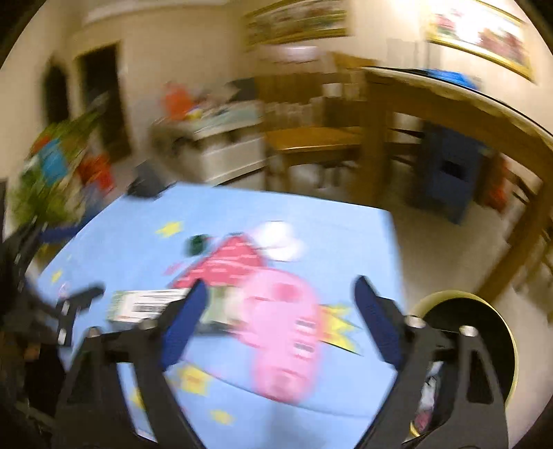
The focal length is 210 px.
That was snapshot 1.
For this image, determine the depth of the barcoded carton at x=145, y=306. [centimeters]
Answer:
18.0 cm
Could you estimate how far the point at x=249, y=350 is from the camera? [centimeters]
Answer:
17.4 cm
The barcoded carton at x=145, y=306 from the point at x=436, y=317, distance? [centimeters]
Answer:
40.5 cm
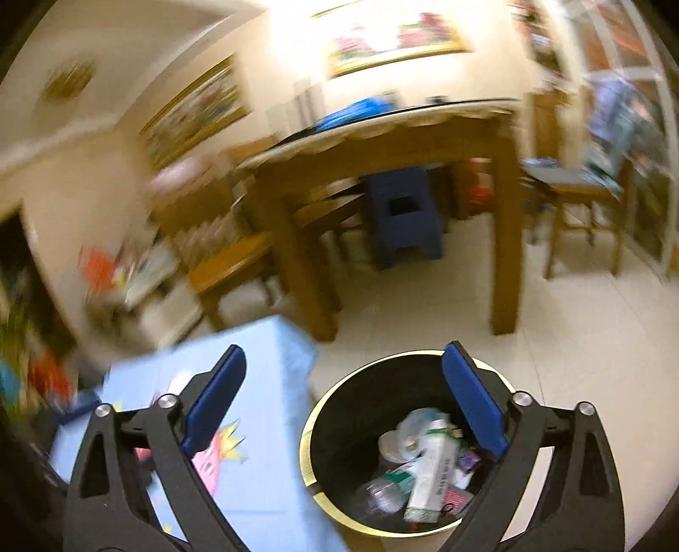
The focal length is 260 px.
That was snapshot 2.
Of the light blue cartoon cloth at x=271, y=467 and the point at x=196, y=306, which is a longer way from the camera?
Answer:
the point at x=196, y=306
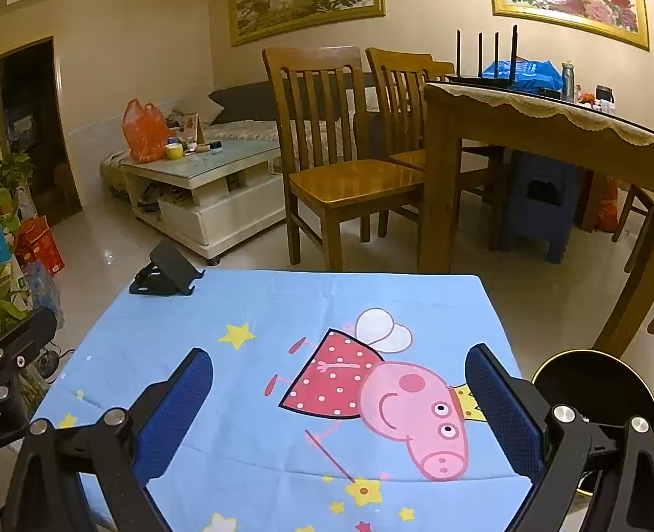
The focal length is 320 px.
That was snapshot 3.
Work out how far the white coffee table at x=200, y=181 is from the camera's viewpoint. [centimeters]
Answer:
125.5 cm
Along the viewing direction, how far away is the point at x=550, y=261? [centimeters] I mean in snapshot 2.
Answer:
87.5 cm
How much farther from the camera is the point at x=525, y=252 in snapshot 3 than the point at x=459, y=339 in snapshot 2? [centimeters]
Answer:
49.6 cm
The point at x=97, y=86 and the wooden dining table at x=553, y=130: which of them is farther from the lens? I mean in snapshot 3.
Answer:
the point at x=97, y=86
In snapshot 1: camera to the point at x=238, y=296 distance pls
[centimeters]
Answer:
22.6 cm
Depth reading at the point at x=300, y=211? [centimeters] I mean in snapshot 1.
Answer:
35.3 cm
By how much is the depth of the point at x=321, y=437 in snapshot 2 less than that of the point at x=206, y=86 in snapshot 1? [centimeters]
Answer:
261.8 cm
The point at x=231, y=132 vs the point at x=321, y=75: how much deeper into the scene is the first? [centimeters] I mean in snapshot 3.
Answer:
125.6 cm
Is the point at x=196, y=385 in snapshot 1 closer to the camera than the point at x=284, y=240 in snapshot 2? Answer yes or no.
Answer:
yes
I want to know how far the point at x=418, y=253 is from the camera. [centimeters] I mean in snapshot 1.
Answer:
87.0 cm
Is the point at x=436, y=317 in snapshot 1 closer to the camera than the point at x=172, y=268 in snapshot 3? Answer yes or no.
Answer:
yes
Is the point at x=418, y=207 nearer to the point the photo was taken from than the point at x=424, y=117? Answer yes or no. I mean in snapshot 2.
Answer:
no
